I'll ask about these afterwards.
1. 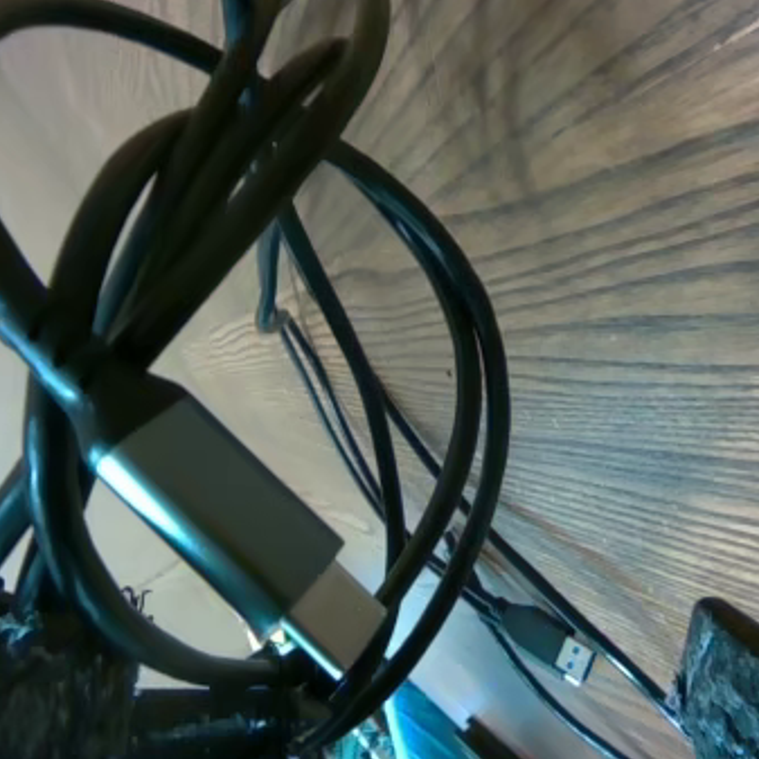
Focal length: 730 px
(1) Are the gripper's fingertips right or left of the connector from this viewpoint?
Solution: left
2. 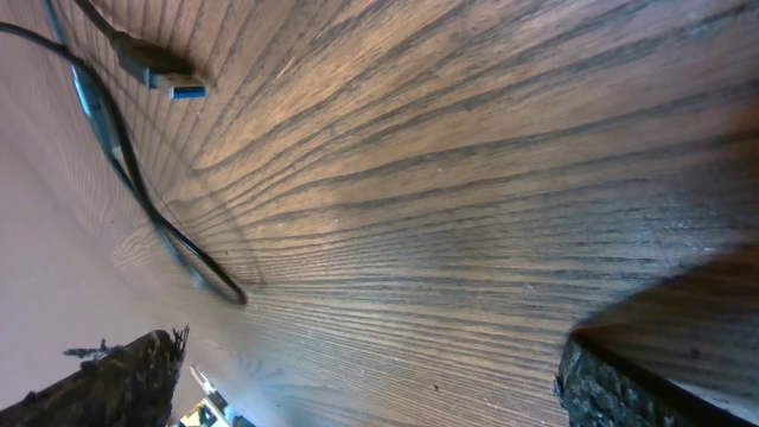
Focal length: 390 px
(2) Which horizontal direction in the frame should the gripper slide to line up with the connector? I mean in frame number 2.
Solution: left
